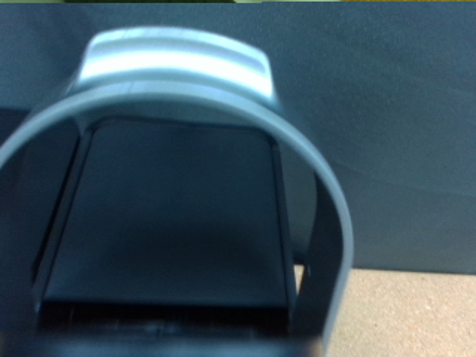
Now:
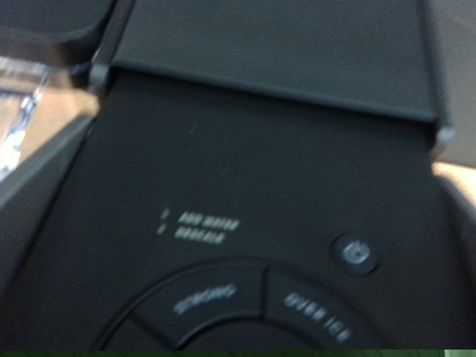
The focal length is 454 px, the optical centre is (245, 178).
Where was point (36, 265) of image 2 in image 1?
out of view
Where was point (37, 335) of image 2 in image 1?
out of view
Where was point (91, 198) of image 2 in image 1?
out of view
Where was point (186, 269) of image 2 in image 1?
out of view
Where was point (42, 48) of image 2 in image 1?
out of view
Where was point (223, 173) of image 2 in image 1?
out of view
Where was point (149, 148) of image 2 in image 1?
out of view
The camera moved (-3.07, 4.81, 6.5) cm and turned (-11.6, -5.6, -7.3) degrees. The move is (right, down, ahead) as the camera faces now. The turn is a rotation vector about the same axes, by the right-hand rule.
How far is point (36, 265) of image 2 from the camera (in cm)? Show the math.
Match in image 1: out of view, so can't triangulate
Estimated depth ≈ 10.4 cm
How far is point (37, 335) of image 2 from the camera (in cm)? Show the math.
Match in image 1: out of view, so can't triangulate
Estimated depth ≈ 9.6 cm
